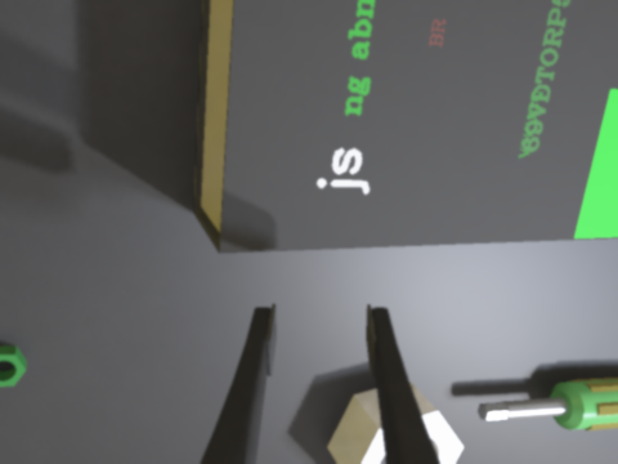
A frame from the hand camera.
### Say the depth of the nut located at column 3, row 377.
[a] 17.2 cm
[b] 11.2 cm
a

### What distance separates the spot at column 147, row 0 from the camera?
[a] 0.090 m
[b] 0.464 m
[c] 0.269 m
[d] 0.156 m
d

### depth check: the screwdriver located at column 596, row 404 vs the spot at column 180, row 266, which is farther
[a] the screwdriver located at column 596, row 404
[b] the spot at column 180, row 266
a

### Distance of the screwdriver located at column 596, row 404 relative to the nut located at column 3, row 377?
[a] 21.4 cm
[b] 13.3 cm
a

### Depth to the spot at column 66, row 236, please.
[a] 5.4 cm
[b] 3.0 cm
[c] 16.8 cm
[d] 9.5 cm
c

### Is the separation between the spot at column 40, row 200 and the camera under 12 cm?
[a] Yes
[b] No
b

